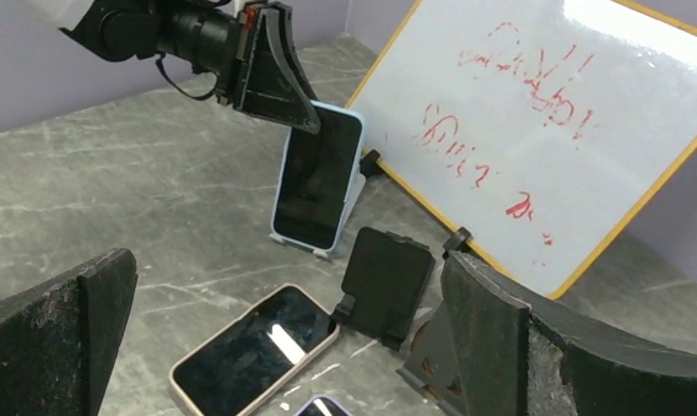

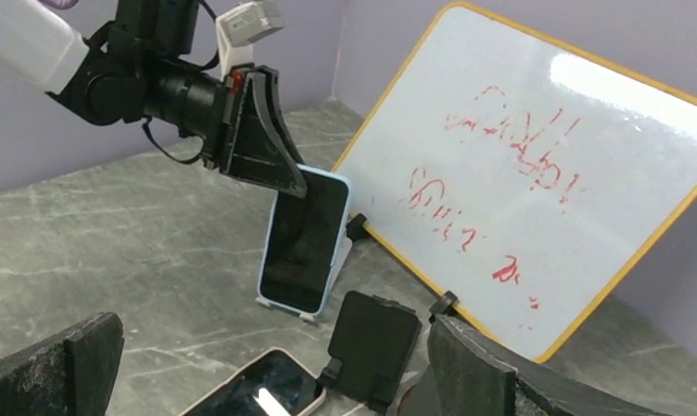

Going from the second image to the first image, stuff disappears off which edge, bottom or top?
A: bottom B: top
B: top

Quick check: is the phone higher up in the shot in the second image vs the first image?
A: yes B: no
B: no

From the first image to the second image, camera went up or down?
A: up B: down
A: up

